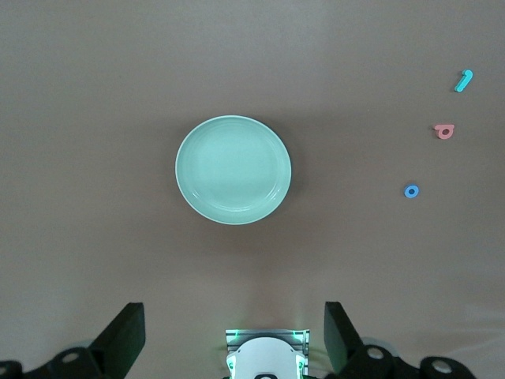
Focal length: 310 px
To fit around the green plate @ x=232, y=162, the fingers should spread 19.6 cm.
